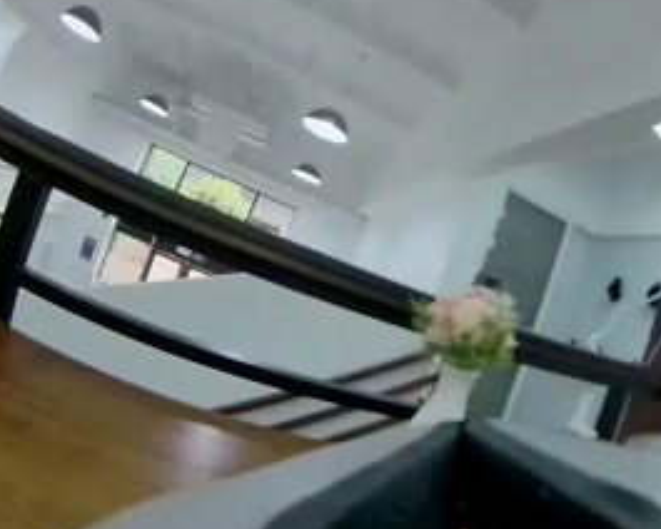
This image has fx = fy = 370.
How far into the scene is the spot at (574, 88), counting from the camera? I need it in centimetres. Depth: 185.7 centimetres.
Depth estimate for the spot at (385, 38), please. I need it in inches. About 155.3 inches from the camera.
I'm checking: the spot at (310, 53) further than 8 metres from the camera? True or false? false
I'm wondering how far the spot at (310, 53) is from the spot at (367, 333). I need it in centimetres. I get 401.8 centimetres.
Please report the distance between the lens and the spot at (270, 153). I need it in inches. Estimated at 255.7 inches.
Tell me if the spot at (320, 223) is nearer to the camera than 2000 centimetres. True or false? true
